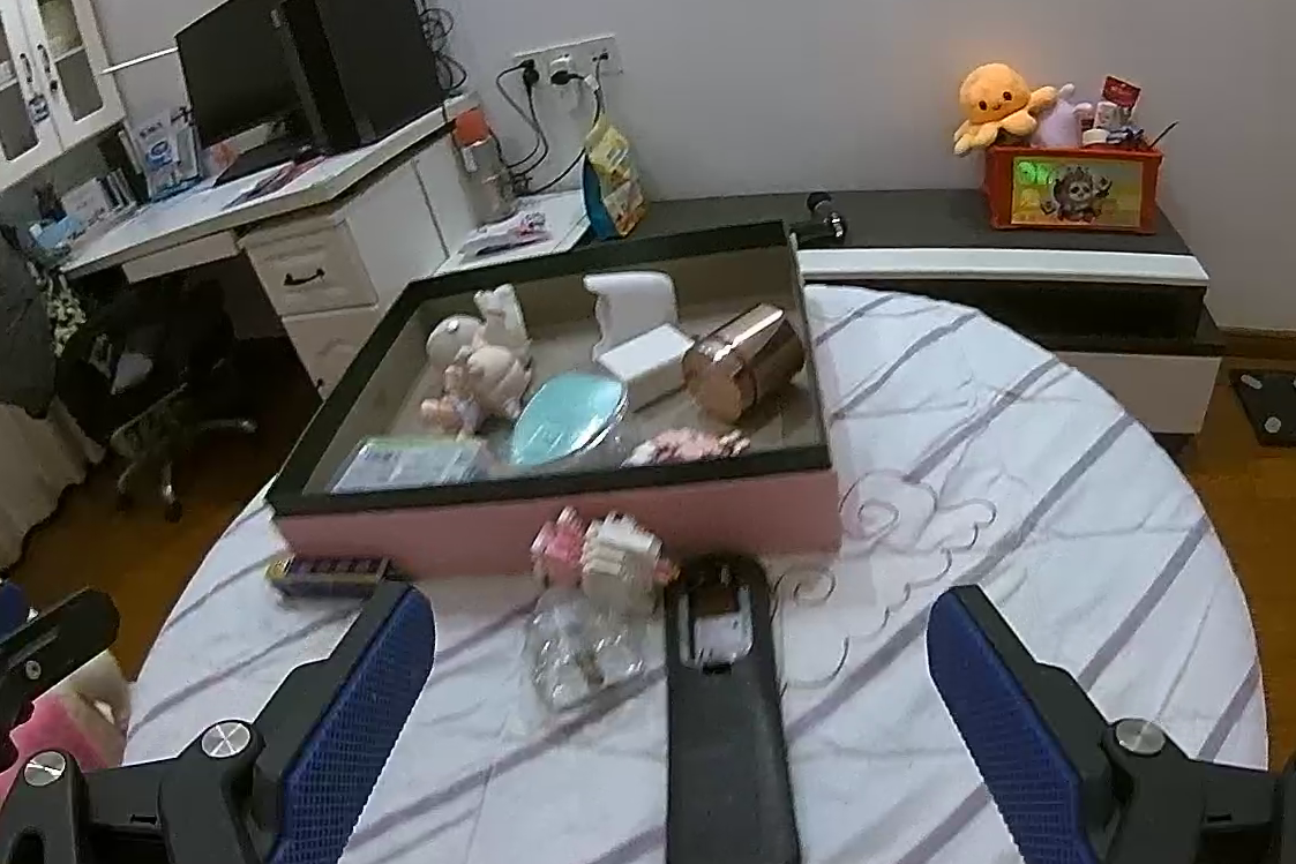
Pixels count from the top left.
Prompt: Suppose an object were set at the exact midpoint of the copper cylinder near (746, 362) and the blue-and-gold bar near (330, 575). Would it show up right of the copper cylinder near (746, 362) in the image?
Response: No

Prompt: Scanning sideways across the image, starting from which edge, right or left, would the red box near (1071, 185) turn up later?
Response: Left

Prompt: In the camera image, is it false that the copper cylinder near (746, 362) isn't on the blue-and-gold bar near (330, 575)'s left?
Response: No

